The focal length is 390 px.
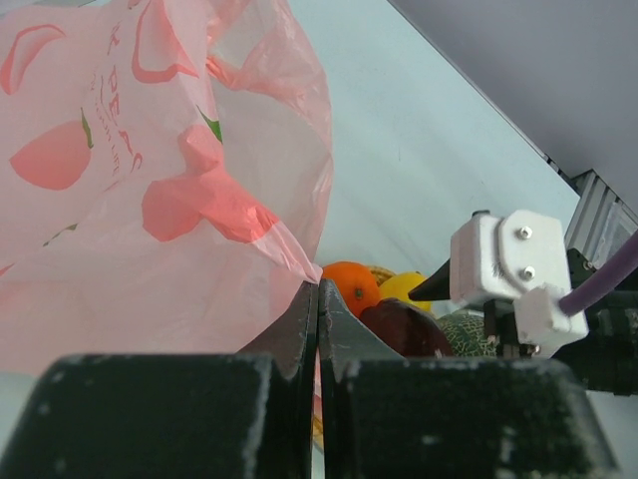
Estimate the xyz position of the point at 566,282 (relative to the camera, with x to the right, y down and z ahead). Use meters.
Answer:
(0.113, 0.019, 0.179)

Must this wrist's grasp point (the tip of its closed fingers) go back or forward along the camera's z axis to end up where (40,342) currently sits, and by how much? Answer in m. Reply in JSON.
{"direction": "forward", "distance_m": 0.151}

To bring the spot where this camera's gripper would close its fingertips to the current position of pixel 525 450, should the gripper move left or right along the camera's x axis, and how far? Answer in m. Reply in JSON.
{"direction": "right", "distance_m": 0.018}

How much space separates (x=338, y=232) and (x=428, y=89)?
331mm

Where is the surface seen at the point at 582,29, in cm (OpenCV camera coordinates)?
(41.7, -34.1, 61.8)

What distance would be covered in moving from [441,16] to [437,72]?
0.134 metres

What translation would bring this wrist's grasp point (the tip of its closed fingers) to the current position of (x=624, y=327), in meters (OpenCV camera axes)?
(0.172, 0.030, 0.067)

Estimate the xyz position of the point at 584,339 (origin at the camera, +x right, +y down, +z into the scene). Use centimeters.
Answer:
(15.1, 5.6, 22.2)

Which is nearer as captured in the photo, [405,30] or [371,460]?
[371,460]

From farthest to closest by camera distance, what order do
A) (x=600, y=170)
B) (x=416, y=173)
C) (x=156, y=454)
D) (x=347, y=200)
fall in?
1. (x=600, y=170)
2. (x=416, y=173)
3. (x=347, y=200)
4. (x=156, y=454)

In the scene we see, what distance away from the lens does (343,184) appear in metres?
0.513

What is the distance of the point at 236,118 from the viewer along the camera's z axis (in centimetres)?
44.0

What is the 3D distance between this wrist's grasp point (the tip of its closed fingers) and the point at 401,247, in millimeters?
383

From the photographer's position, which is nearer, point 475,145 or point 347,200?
point 347,200

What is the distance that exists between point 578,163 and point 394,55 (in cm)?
43.2

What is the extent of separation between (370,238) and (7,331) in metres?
0.375

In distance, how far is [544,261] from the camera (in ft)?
0.587

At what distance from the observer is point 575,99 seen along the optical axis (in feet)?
2.261

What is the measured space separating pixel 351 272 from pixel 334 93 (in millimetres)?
293

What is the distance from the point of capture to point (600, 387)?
0.733ft

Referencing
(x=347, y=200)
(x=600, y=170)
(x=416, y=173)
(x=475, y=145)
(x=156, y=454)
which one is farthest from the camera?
(x=600, y=170)

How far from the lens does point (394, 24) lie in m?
0.671

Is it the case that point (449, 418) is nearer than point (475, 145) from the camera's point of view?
Yes

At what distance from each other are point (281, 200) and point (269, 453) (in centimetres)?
42.1

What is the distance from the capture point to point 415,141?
0.593 m

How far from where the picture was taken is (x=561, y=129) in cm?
73.6

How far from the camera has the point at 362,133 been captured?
1.827 ft
